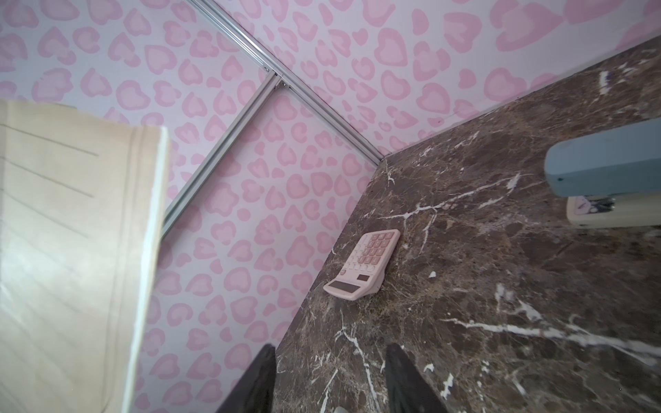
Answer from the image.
What is the distance that the fingertips are from the pink calculator at <356, 281>? Answer in a sentence.
Answer:
I'd put it at 0.313 metres.
